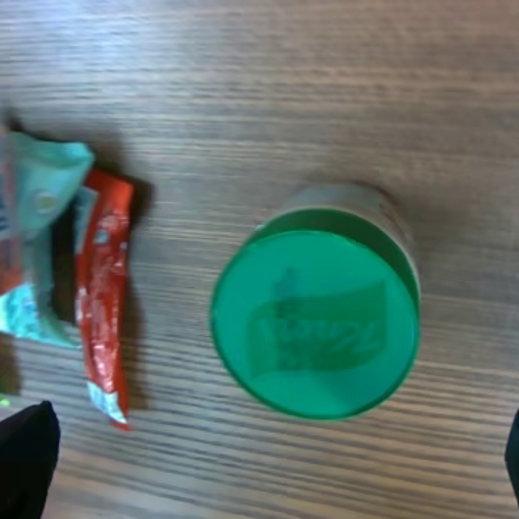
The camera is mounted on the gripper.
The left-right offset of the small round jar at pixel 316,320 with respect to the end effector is 1 centimetre to the right.
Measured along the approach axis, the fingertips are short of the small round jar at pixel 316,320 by 5 centimetres.
